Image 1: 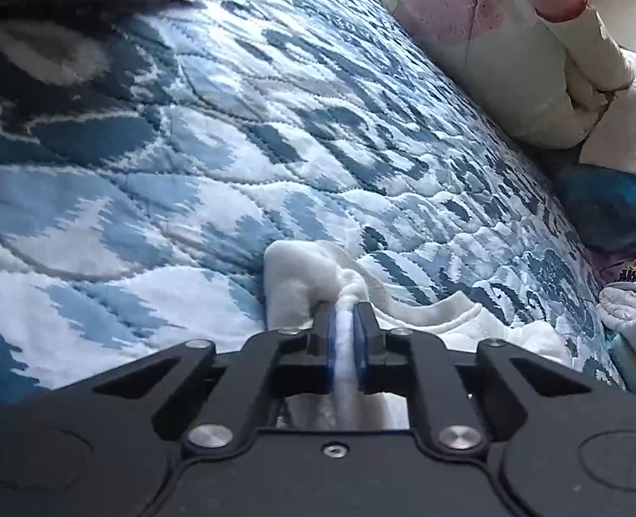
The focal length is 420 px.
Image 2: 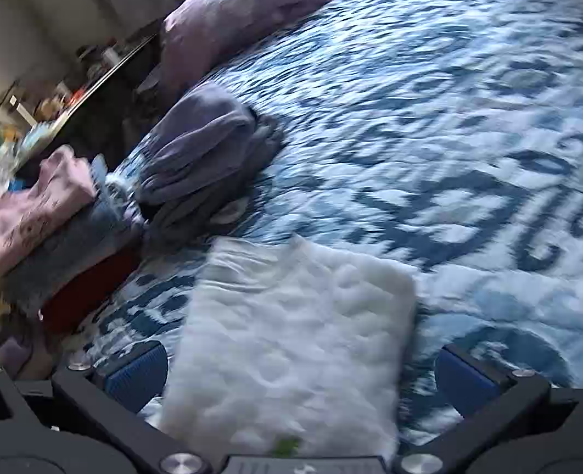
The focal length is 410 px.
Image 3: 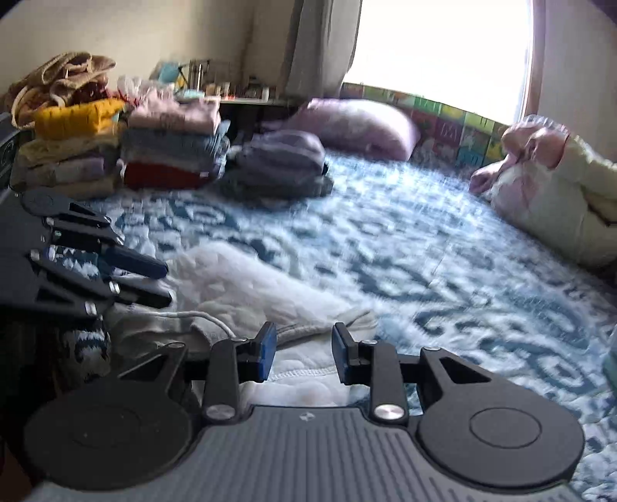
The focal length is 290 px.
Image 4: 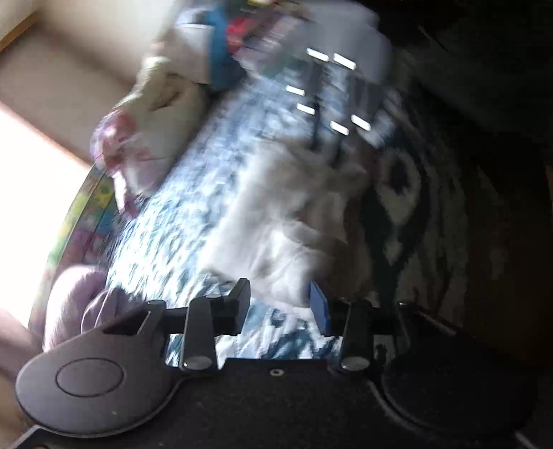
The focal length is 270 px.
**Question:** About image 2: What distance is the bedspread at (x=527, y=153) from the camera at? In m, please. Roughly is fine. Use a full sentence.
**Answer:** Seen from the camera, the bedspread at (x=527, y=153) lies at a depth of 0.35 m.

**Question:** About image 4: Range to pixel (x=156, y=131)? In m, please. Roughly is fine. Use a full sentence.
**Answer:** The estimated depth of pixel (x=156, y=131) from the camera is 0.97 m.

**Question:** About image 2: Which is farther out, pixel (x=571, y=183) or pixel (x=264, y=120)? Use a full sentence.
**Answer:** As for pixel (x=571, y=183) and pixel (x=264, y=120), the farther away is pixel (x=264, y=120).

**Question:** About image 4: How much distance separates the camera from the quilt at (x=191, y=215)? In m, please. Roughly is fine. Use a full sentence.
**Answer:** The picture puts the quilt at (x=191, y=215) at a depth of 0.56 m.

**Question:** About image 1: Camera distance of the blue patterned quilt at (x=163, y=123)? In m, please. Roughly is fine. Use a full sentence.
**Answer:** The blue patterned quilt at (x=163, y=123) sits 0.17 m from the camera.

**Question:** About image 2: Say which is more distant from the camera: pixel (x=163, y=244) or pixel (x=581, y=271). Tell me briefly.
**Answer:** For pixel (x=163, y=244) versus pixel (x=581, y=271), the deeper object is pixel (x=163, y=244).

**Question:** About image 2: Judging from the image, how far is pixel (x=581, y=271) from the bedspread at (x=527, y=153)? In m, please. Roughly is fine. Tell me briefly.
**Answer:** From pixel (x=581, y=271) to the bedspread at (x=527, y=153) it is 0.15 m.

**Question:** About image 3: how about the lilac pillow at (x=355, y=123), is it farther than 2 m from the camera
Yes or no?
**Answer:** no

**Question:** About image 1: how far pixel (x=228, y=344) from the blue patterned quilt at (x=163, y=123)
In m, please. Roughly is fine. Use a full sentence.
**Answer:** The actual distance between pixel (x=228, y=344) and the blue patterned quilt at (x=163, y=123) is close to 0.10 m.

